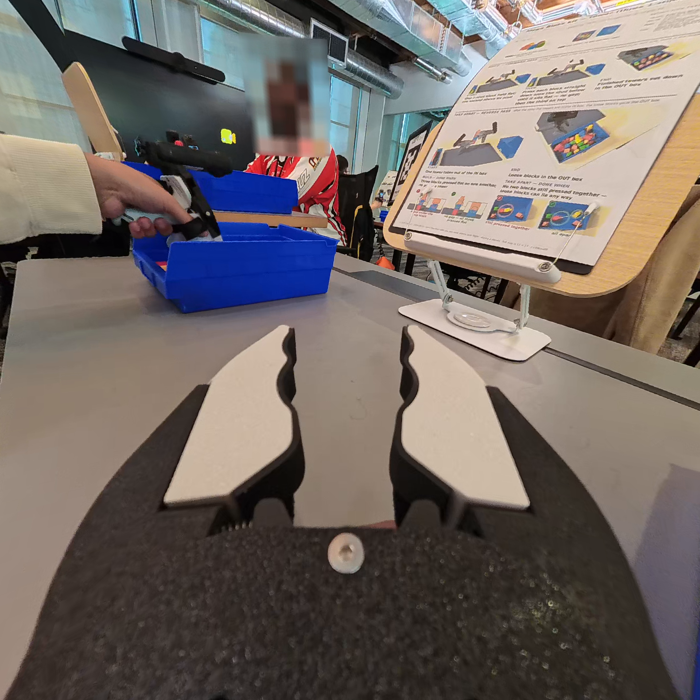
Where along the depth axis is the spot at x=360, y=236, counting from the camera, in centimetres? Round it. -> The camera is 158 centimetres from the spot at x=360, y=236.
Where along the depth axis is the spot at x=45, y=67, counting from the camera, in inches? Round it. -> Approximately 124 inches.
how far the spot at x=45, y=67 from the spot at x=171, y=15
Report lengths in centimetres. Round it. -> I'd say 149 centimetres.
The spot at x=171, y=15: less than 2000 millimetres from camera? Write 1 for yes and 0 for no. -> 0
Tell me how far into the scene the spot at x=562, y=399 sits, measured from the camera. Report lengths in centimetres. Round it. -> It's 34 centimetres away.
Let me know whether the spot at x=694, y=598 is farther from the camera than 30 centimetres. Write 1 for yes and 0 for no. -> 0
